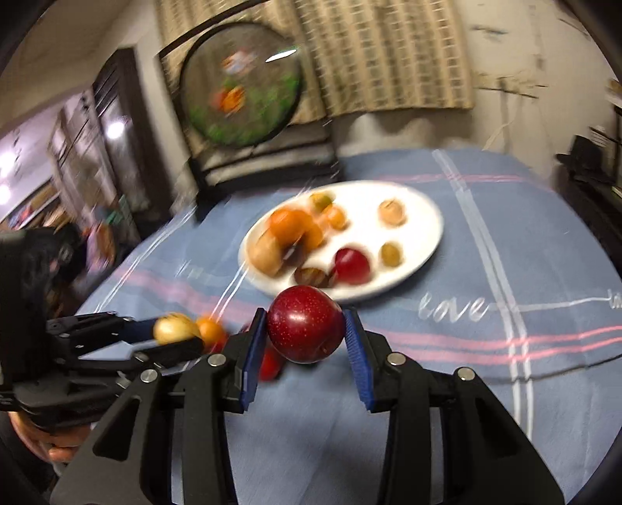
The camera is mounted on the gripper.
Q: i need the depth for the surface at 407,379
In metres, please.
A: Roughly 0.064 metres
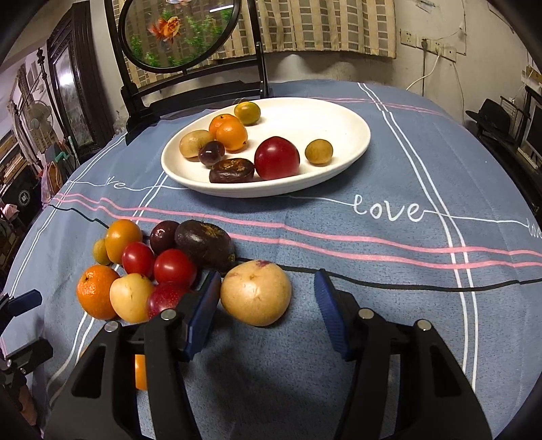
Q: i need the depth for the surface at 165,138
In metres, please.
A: Roughly 0.330 metres
